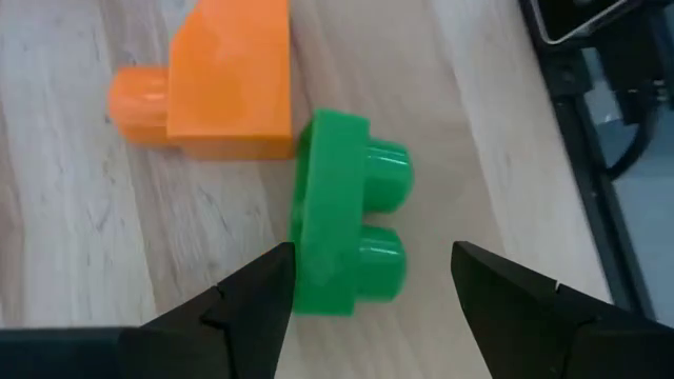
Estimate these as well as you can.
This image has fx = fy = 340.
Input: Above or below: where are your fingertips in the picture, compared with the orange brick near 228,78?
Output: Below
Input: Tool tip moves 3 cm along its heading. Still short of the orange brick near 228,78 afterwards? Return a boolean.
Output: False
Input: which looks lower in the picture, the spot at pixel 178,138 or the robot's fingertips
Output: The robot's fingertips
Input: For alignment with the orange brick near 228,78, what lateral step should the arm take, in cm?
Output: left by 4.5
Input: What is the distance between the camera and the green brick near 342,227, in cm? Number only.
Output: 10.5
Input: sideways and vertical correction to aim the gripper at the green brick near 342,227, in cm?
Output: left by 0.9, up by 0.9
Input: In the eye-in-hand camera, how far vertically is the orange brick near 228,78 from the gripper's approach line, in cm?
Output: up by 5.3
